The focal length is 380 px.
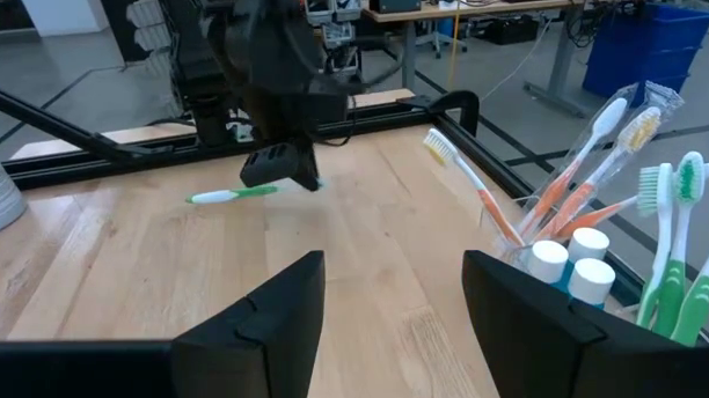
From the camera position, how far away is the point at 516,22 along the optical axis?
12.495ft

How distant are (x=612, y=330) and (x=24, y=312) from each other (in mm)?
480

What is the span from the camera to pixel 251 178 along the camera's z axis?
1.168ft

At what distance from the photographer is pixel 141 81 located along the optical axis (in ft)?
11.652

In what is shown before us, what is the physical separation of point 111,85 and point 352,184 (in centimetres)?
397.3

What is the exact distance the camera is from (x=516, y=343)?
0.248 feet

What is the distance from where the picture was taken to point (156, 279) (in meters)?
0.386

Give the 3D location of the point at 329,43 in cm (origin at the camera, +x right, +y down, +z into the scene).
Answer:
(-14.0, -87.8, 208.9)

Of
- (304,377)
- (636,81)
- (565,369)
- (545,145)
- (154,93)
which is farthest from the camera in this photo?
(154,93)

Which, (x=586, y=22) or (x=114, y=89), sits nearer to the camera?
(x=586, y=22)

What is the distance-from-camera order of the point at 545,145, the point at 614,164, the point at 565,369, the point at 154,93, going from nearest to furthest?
the point at 565,369, the point at 614,164, the point at 545,145, the point at 154,93

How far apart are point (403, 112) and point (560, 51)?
259.3cm

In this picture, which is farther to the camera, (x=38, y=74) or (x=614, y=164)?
(x=38, y=74)

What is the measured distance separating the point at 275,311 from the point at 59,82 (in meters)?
4.826

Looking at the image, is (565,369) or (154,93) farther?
(154,93)

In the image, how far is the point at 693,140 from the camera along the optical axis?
2143 mm

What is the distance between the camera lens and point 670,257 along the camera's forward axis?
0.216m

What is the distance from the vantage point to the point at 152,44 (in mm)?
2339

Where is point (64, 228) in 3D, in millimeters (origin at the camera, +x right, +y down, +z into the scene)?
(-369, 38, 469)

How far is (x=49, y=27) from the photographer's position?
15.251 ft

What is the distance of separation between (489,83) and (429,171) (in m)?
2.993

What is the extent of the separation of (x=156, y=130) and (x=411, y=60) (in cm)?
211.8

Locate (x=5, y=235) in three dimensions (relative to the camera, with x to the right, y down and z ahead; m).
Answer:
(-0.439, 0.046, 0.463)
